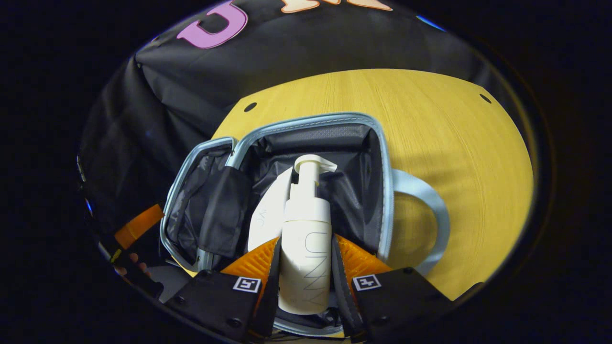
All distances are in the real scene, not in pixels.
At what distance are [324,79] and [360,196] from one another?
462 millimetres

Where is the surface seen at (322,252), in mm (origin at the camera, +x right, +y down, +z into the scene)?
(13, 68, 108)

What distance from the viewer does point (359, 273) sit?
74mm

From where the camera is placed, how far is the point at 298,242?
0.111 metres

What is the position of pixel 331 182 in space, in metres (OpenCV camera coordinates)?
(0.036, 0.011, 0.219)

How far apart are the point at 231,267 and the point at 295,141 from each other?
0.209 meters

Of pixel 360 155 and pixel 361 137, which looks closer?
pixel 361 137

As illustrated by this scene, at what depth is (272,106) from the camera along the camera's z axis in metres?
0.424

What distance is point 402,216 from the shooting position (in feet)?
0.537

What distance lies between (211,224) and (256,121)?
34.9cm

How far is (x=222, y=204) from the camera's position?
0.657ft

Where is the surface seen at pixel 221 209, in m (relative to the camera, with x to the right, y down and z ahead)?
(-0.124, 0.056, 0.197)

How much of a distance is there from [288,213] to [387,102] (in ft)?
1.100

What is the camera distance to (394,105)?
262 mm

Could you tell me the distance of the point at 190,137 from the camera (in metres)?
0.589

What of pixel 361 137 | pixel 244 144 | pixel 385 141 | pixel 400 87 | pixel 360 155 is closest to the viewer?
pixel 385 141

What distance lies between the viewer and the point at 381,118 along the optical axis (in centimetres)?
25.7

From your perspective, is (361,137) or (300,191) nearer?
(300,191)

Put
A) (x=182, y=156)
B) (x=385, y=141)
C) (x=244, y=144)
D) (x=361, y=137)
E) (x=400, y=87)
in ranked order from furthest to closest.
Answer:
(x=182, y=156) → (x=400, y=87) → (x=244, y=144) → (x=361, y=137) → (x=385, y=141)

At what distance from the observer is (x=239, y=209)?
0.212 m

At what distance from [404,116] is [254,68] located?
1.785ft

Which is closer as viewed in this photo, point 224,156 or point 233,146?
point 233,146

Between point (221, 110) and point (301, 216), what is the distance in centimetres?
81.6
